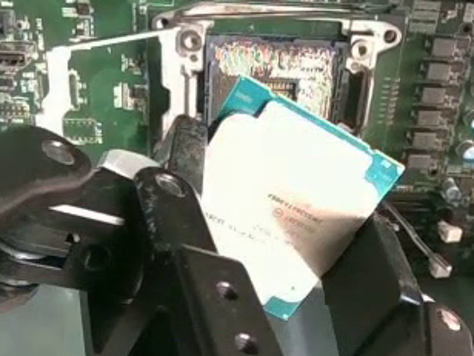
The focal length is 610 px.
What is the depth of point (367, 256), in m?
0.138
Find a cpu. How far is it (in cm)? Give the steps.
Position in the image: (287, 202)
Edges: (207, 145), (345, 246)
Size in the image = sqrt((345 - 207)^2 + (246 - 145)^2) = 171 px
True size ≈ 4.1 cm
Depth = focal length * true size / size in the image = 610 * 4.1 / 171 = 14.6 cm
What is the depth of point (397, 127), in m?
0.277
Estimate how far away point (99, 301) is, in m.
0.111
